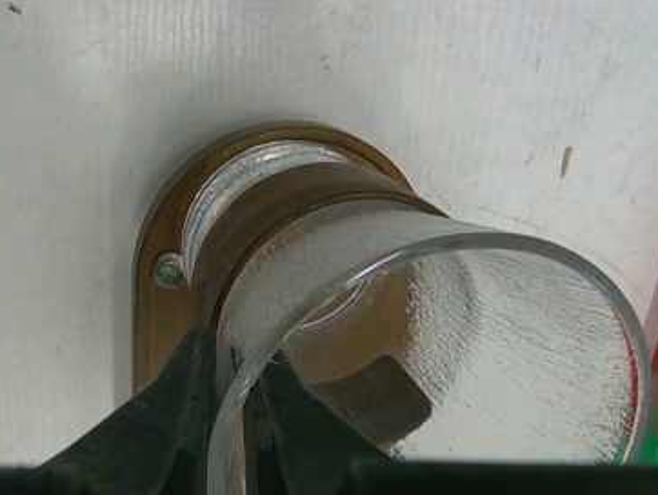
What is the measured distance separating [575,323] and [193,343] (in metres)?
0.08

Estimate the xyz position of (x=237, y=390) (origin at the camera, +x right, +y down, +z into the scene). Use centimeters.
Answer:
(-1.5, 2.3, 11.5)

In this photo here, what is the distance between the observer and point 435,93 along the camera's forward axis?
0.861 feet

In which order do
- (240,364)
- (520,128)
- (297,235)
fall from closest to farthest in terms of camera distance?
(240,364)
(297,235)
(520,128)

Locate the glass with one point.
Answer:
(464, 346)

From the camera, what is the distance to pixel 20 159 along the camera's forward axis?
21.7cm

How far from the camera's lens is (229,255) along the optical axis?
161 millimetres

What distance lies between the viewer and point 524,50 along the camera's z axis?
0.27 m

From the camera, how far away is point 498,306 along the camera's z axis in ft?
0.54

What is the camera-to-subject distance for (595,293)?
0.14 metres

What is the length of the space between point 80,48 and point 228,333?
0.12m

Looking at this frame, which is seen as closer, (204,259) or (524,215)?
(204,259)

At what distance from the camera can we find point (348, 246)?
0.13 metres

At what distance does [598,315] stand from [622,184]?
0.18 m

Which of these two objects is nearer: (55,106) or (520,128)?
(55,106)

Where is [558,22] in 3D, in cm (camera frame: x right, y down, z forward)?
(8.2, -8.1, 27.1)

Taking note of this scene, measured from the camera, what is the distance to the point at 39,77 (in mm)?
211
